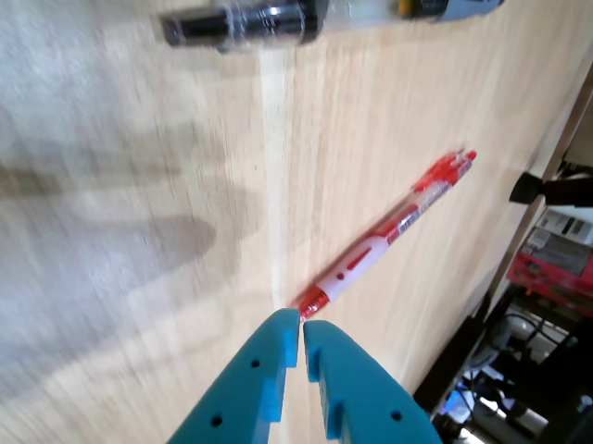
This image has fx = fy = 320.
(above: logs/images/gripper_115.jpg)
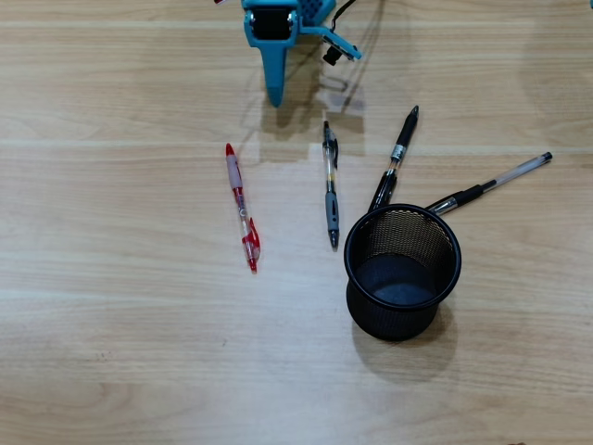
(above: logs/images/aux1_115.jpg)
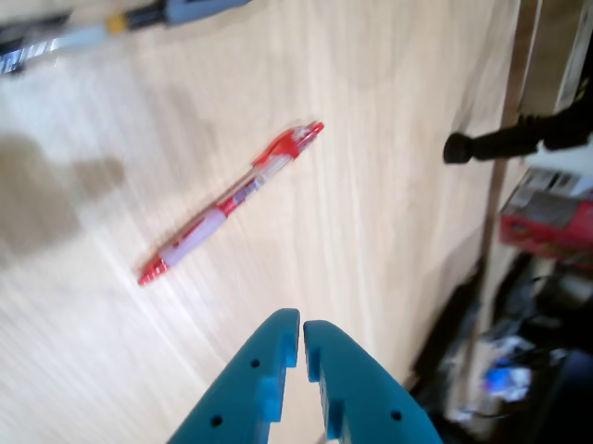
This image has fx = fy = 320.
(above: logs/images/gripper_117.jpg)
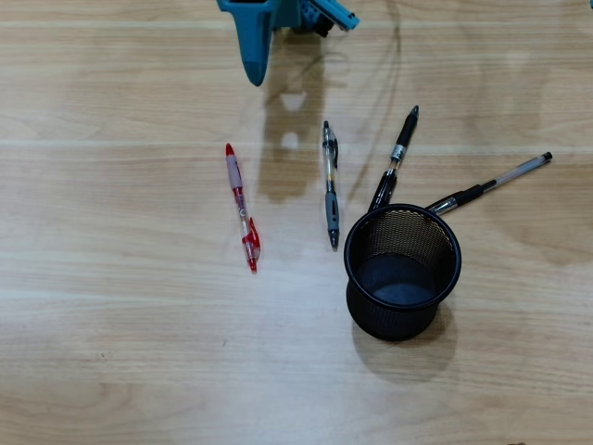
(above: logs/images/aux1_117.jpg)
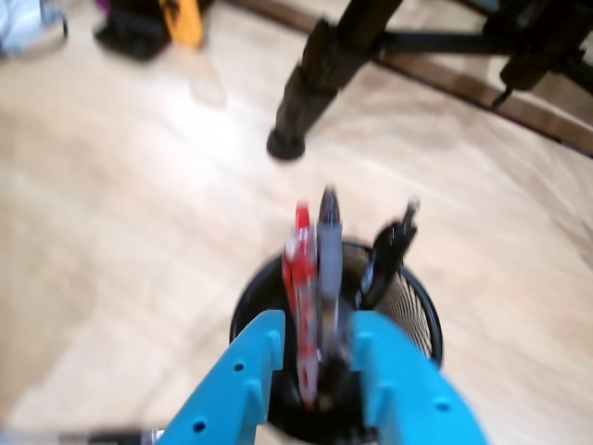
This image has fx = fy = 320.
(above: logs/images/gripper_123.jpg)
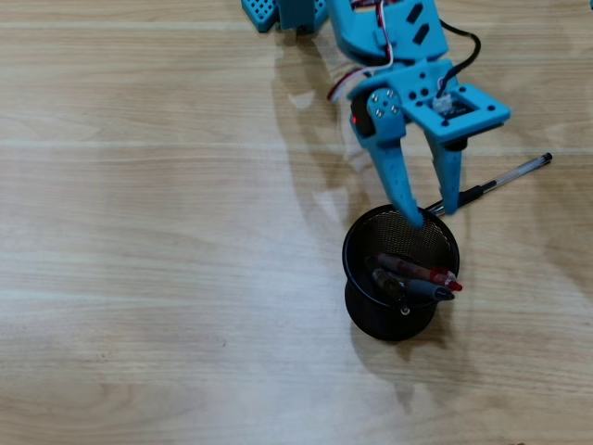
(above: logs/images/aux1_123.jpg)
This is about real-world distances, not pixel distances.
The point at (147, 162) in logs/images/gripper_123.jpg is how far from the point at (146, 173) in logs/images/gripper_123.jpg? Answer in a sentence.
The distance is about 1.4 cm.
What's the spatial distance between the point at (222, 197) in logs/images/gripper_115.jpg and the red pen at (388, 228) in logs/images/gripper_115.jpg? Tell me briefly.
About 14.6 cm.
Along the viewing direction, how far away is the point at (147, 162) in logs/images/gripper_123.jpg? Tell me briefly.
About 32.7 cm.
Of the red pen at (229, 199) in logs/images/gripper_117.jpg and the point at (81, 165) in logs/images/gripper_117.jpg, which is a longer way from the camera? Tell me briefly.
the red pen at (229, 199) in logs/images/gripper_117.jpg
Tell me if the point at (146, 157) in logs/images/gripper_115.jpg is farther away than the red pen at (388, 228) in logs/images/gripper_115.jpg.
No
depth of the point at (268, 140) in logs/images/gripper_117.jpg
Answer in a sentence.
The camera is 20.3 cm from the point at (268, 140) in logs/images/gripper_117.jpg.
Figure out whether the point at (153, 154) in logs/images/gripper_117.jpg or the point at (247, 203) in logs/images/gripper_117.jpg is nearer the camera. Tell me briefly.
The point at (153, 154) in logs/images/gripper_117.jpg.
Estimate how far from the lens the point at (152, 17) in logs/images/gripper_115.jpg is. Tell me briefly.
10.1 cm or so.
